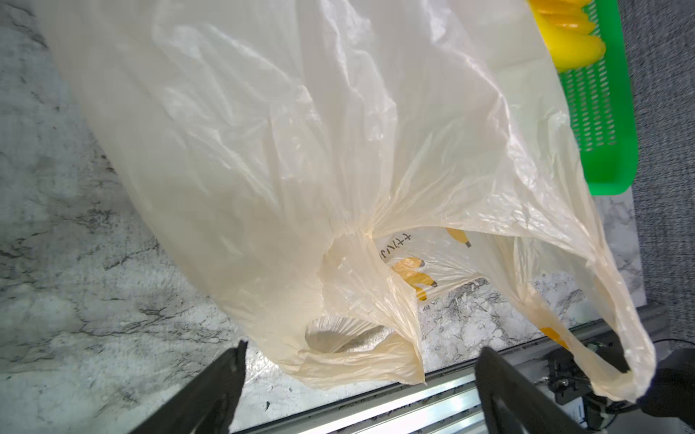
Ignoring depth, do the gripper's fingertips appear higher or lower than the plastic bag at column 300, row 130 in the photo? Lower.
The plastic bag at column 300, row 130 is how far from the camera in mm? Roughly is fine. 118 mm.
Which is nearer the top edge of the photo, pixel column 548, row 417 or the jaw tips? The jaw tips.
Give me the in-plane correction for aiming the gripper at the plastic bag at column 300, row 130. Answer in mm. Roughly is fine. 27 mm left, 72 mm up.
